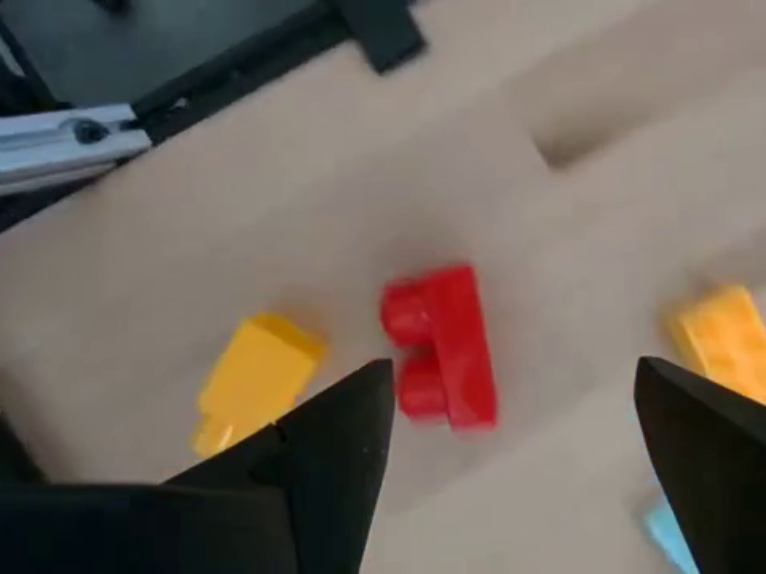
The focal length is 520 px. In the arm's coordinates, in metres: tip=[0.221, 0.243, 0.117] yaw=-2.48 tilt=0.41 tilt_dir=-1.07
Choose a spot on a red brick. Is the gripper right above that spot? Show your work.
Red brick: at (436, 345)
Going straight down, the gripper lands at: (474, 349)
Error right in the image ≈ -0.014 m
Error up in the image ≈ 0.001 m
Image right, in the arm's axes = (cos(yaw), sin(yaw)) = (cos(-2.48), sin(-2.48)) = (-0.789, -0.614)
Image up, in the arm's axes = (-sin(yaw), cos(yaw)) = (0.614, -0.789)
Move = error right × image right + error up × image up = -0.014 × (-0.789, -0.614) + 0.001 × (0.614, -0.789) = (0.012, 0.008) m
New position = tip + move = (0.221, 0.243) + (0.012, 0.008) = (0.233, 0.251) m
Distance to move = √(0.012² + 0.008²) = 0.014 m
Lined up (within 0.02 m)? 0.014 < 0.02, so yes
